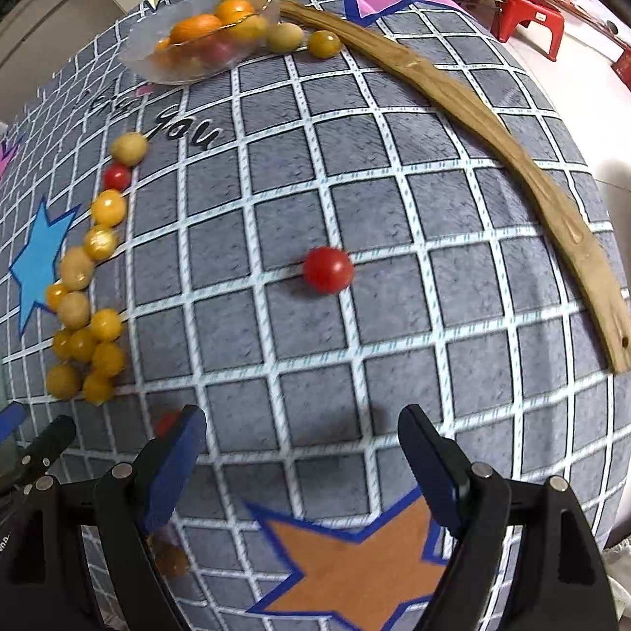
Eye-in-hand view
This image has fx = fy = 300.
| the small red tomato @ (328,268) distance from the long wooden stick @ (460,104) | 133 millimeters. |
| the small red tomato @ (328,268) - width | 21 millimeters. |
